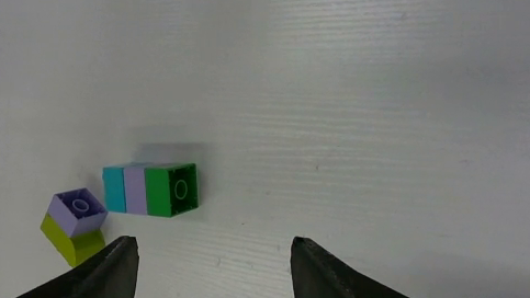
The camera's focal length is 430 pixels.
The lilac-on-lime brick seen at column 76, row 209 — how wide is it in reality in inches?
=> ~1.4 inches
